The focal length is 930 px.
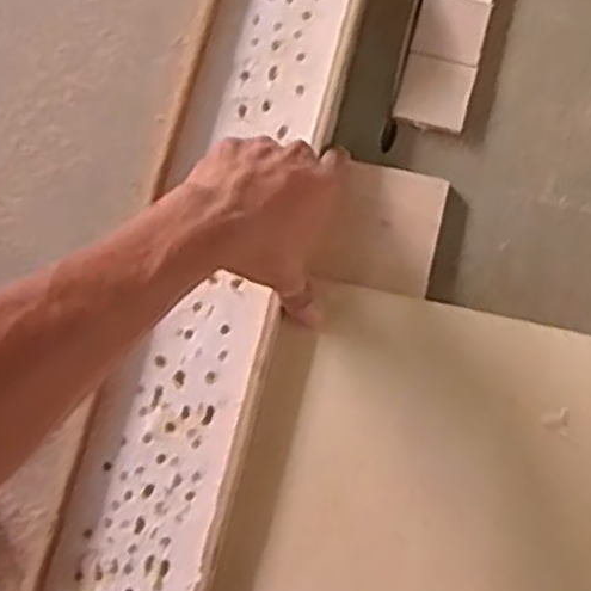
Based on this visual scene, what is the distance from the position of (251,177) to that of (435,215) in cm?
16.4

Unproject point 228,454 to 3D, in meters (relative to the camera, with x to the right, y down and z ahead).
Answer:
(-0.040, 0.102, 0.621)

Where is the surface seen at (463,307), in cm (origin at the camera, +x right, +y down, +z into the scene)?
(11.6, 0.8, 62.7)

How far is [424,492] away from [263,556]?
0.11 meters

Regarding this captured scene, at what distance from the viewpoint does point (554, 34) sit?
65.9 cm

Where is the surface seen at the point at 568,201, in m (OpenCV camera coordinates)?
(0.196, -0.067, 0.640)

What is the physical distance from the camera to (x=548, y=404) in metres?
0.60

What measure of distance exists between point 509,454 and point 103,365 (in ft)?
0.90

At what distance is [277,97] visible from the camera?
2.174ft

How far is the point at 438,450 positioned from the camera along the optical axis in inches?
24.02

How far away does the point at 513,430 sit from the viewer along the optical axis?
1.969 feet

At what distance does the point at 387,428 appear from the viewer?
618mm

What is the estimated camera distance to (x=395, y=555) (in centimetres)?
60.3

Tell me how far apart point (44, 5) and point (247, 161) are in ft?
0.86

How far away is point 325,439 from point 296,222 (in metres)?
0.15

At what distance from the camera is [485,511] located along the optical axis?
0.60 metres

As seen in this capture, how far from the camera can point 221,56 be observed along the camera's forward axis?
2.198ft

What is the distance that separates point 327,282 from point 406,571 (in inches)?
7.68
